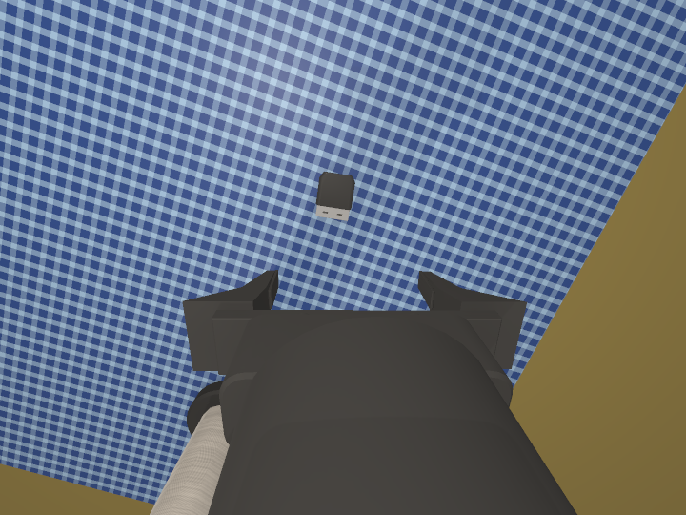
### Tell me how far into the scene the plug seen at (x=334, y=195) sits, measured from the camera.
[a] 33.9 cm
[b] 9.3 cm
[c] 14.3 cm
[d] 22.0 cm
[a]

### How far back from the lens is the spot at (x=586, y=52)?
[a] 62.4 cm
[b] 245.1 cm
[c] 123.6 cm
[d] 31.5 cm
[d]

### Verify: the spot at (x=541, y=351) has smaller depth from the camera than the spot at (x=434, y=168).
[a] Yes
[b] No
[b]

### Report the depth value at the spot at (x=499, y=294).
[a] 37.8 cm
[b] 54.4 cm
[a]

